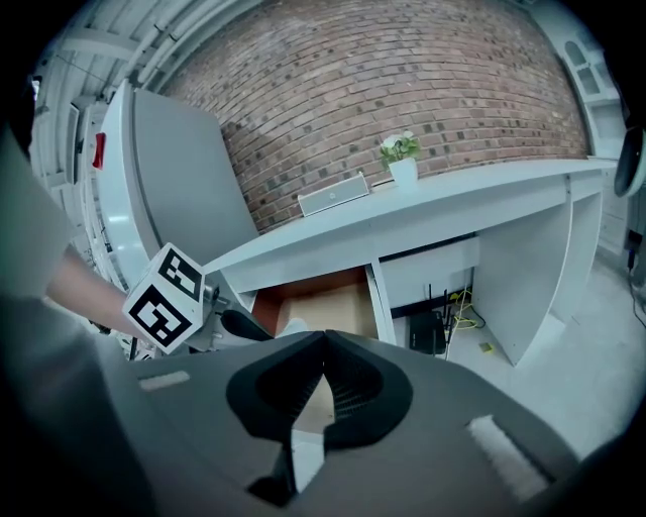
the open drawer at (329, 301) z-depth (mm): 377
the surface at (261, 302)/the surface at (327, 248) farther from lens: surface at (261, 302)
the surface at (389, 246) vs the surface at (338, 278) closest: surface at (389, 246)
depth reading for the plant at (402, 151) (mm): 322
